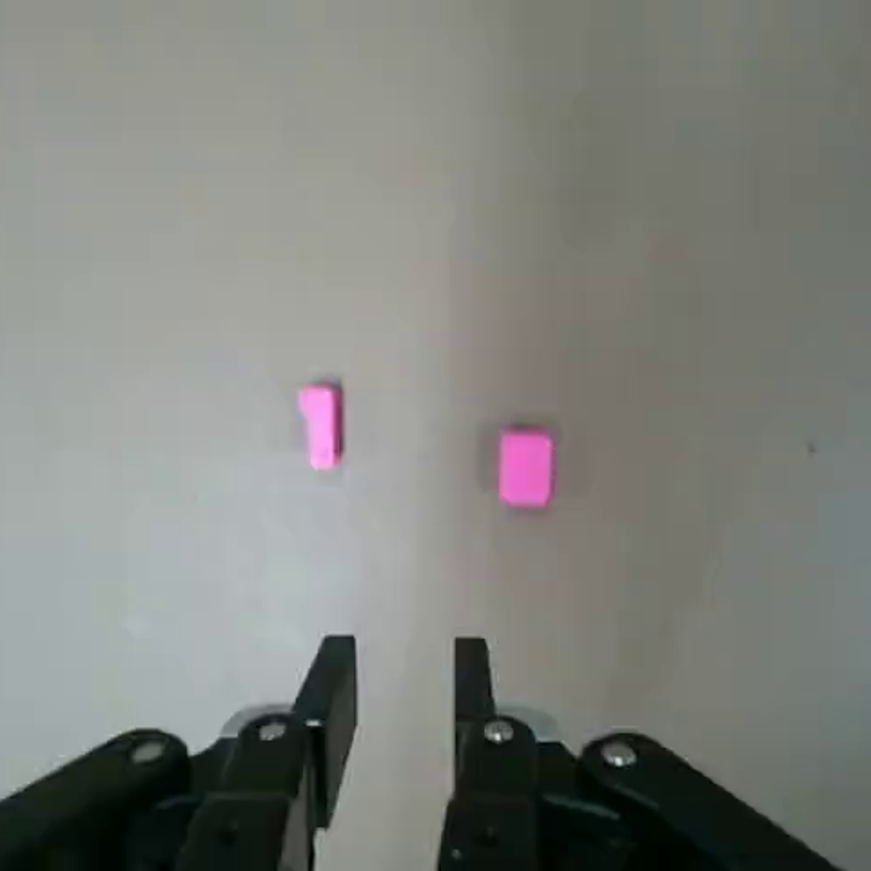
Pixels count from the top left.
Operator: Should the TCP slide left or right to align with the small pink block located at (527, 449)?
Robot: right
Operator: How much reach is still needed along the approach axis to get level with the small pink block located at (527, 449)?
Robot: 0.18m
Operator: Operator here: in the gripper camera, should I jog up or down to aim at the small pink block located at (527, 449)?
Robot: up
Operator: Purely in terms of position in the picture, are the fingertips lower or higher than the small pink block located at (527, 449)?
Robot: lower
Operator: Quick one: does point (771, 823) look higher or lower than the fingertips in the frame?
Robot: lower
